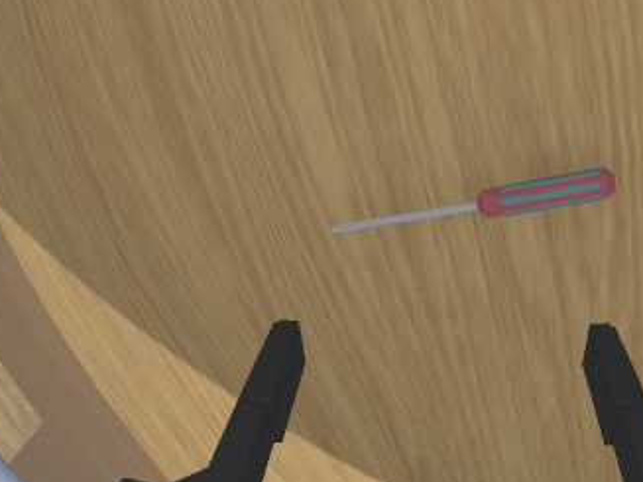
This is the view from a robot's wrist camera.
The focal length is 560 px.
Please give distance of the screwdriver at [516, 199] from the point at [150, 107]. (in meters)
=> roughly 0.172 meters
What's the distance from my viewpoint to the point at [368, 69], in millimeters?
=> roughly 199 millimeters
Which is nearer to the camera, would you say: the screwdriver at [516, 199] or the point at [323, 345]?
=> the screwdriver at [516, 199]
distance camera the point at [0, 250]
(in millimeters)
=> roughly 1837 millimeters
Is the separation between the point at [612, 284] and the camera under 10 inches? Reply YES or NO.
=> YES
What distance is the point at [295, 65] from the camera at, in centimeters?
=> roughly 21.1 centimeters
